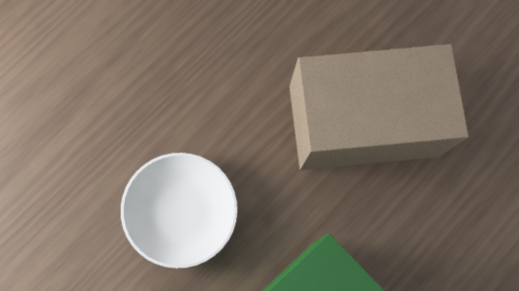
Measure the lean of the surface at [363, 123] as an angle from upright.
90 degrees
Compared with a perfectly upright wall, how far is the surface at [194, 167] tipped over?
46 degrees
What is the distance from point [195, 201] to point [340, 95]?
21.6 cm
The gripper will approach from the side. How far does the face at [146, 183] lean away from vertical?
50 degrees
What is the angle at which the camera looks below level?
75 degrees
